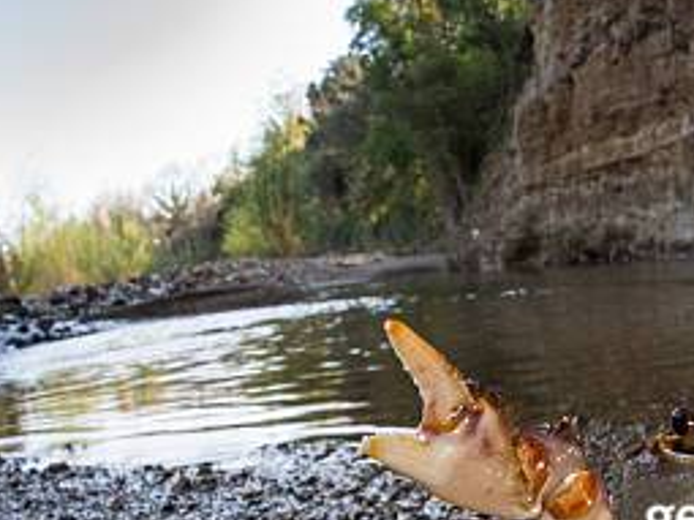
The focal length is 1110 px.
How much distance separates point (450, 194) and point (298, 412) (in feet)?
51.0

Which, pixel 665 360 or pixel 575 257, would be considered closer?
pixel 665 360

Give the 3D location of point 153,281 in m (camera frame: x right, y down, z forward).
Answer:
(-3.33, 0.41, 19.84)

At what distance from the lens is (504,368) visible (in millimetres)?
6111

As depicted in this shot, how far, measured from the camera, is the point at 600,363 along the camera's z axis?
5.84 m

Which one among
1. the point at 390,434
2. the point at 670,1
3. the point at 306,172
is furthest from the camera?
the point at 306,172

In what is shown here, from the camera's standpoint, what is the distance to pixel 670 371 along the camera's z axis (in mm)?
5282

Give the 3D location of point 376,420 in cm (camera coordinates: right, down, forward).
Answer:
(14, 72, 494)

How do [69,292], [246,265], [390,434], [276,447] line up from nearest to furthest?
1. [390,434]
2. [276,447]
3. [69,292]
4. [246,265]

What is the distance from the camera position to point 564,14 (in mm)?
15398

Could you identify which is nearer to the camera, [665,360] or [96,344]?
[665,360]

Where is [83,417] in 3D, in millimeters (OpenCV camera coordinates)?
(-1454, 884, 6289)

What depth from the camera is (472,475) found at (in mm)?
1452

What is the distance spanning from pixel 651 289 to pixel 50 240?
14.7 m

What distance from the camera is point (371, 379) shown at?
20.7 ft

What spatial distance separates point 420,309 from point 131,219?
19.1 metres

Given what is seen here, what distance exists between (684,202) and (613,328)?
21.0 feet

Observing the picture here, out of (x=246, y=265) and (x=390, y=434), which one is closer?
(x=390, y=434)

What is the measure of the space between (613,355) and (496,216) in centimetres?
1166

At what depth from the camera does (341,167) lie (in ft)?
88.3

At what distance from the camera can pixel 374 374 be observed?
6.55m

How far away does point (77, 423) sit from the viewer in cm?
611

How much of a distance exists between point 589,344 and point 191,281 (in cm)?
1342
